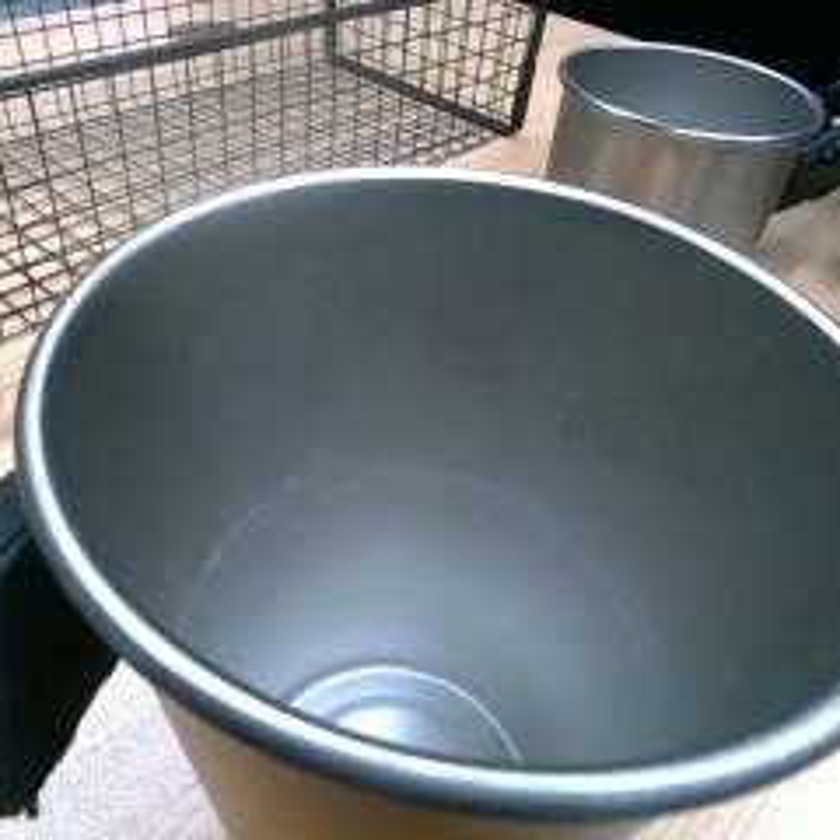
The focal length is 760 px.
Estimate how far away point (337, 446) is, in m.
0.12
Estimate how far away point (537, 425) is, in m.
0.11
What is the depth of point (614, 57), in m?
0.25
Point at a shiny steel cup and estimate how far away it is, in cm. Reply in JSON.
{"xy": [701, 141], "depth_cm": 19.9}
